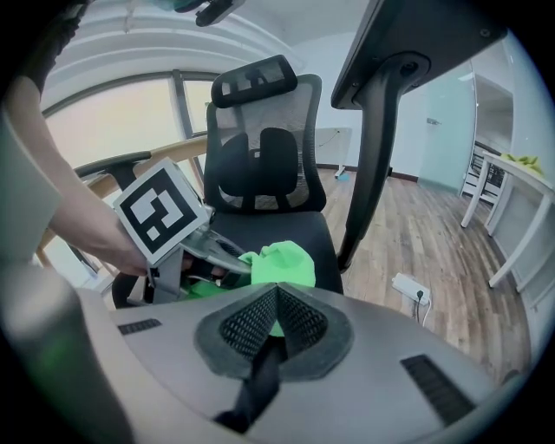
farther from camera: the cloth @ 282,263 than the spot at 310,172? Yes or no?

No

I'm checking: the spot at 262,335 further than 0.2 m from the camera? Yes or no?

No

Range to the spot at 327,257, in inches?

Depth: 8 in.

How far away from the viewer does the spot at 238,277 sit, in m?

Around 0.14 m.

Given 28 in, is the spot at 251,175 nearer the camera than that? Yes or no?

Yes

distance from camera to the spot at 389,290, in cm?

Close to 50 cm.

